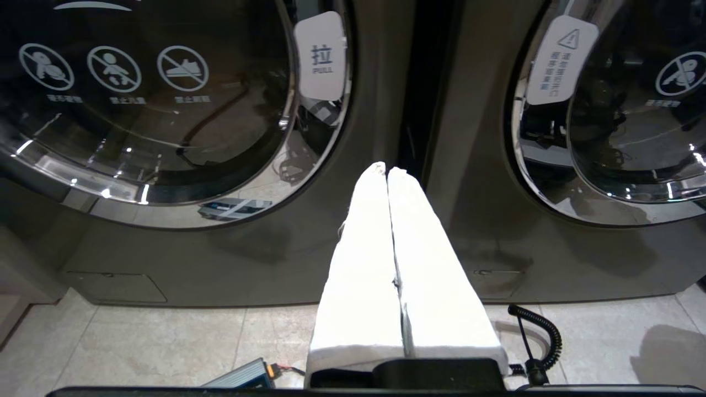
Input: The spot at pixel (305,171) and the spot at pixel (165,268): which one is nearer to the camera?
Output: Going with the spot at pixel (305,171).
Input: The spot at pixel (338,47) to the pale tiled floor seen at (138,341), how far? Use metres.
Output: Around 0.713 m.
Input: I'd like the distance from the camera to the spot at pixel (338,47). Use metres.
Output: Looks like 0.387 m.
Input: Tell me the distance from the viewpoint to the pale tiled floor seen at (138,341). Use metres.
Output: Around 0.741 m.
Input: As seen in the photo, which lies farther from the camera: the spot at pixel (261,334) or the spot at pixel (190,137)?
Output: The spot at pixel (261,334) sits farther back.
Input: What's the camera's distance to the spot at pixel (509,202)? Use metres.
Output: The spot at pixel (509,202) sits about 0.560 m away.
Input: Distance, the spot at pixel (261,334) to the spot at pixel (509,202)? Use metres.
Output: Roughly 0.552 m.
